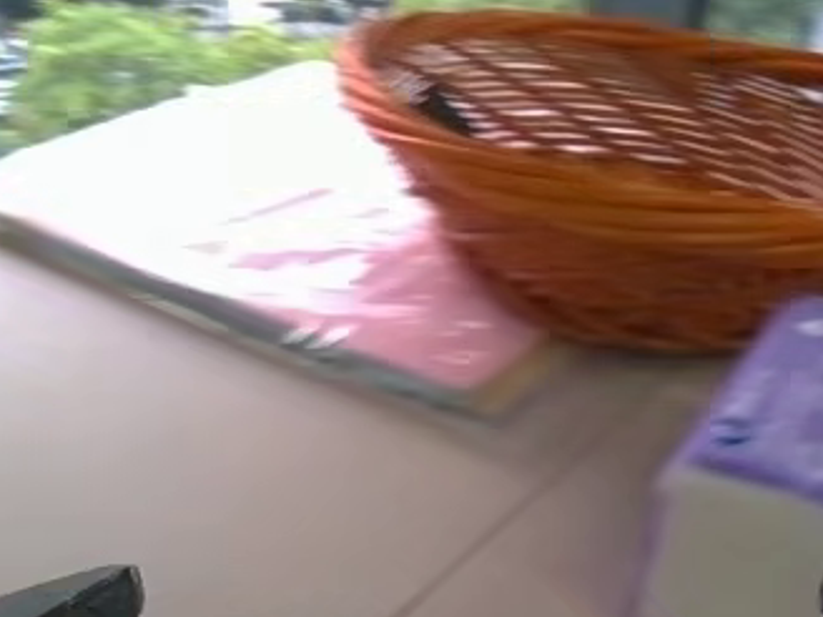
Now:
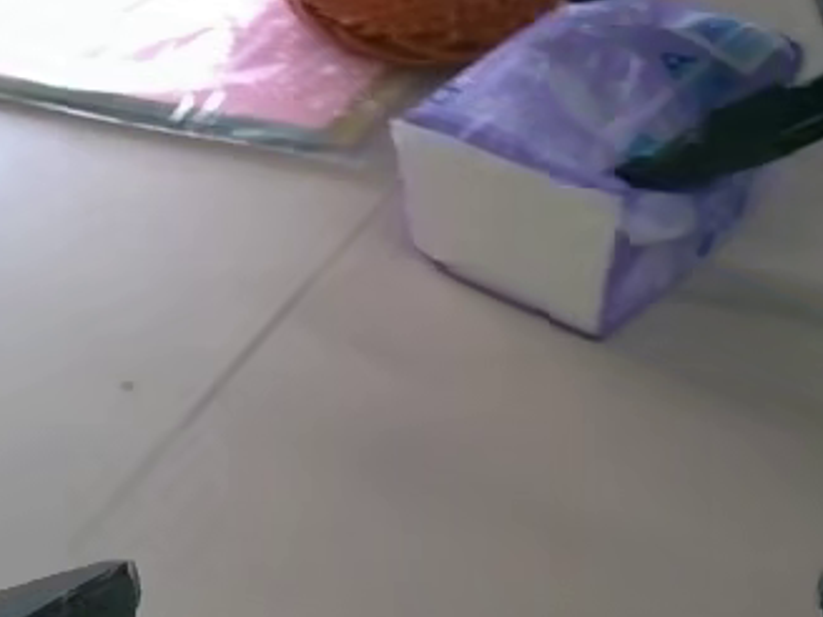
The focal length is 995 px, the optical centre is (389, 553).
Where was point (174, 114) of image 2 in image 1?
[290, 335]
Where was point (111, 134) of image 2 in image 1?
[211, 343]
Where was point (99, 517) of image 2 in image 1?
out of view
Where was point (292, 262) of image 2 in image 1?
[410, 549]
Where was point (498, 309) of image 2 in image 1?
out of view
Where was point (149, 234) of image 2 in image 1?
[234, 473]
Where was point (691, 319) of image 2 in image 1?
out of view
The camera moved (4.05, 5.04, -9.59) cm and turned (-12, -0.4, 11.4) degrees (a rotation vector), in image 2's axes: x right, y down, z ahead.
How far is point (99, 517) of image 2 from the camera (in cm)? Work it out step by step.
Match in image 1: out of view, so can't triangulate
Depth by eye ≈ 31.8 cm
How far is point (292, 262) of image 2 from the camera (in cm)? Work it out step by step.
Match in image 1: (410, 549)
Lens distortion: small
Corrected for the turn = (410, 549) rotated by (12, 0.4, -11.4) degrees = (395, 334)
Shift in x = 395 - 292 = 103 px
Pixels from centre = 395 - 389 = 6 px
Depth = (focal length × move right - pixels from centre × move ahead) / shift = (995 × 4.05 - 6 × (-9.59)) / 103 = (4029.75 - (-57.54)) / 103 = 4087.29 / 103 = 39.7 cm
